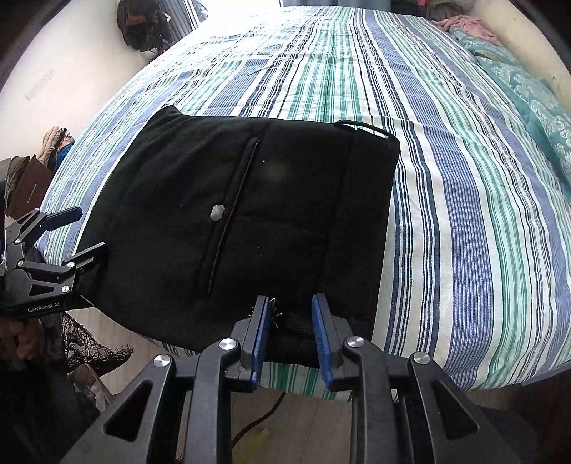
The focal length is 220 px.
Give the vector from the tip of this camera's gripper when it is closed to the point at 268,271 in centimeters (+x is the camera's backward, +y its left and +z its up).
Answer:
(-0.1, 1.3, 2.1)

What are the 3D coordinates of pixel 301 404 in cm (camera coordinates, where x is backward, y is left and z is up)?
(-50.2, -3.4, -45.1)

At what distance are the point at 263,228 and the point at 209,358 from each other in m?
0.09

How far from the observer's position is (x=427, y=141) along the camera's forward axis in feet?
0.71

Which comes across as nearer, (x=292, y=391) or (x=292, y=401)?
(x=292, y=391)

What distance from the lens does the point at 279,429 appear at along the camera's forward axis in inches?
18.53

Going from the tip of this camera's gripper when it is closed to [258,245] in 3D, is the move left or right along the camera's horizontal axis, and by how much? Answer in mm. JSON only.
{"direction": "left", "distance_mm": 20}

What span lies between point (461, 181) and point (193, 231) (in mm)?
272

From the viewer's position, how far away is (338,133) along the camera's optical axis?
140 millimetres

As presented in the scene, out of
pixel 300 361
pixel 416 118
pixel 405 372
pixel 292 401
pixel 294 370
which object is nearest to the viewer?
pixel 405 372

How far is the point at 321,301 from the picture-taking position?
0.355ft

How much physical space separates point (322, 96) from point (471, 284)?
31.0 centimetres

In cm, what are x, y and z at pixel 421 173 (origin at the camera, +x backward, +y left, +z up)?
(-19.2, -13.9, 7.6)

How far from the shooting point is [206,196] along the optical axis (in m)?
0.15

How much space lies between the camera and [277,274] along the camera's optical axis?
130mm

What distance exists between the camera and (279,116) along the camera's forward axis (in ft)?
0.84

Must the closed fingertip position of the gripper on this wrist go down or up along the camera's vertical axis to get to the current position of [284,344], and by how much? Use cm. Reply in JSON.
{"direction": "down", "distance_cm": 2.1}

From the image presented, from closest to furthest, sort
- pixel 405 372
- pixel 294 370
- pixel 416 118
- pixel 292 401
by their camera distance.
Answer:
1. pixel 405 372
2. pixel 294 370
3. pixel 416 118
4. pixel 292 401

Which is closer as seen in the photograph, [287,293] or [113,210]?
[287,293]

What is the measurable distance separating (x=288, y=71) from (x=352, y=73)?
12.1cm

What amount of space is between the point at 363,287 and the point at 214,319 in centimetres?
9.5

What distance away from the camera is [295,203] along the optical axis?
13.7cm

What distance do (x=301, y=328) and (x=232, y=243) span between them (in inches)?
2.67

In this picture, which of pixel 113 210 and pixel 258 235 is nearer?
pixel 258 235

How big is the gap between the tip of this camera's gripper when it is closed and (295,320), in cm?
1.0

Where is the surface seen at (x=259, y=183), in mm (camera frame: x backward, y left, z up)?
(-143, 20, 42)

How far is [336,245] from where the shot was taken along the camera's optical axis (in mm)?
131
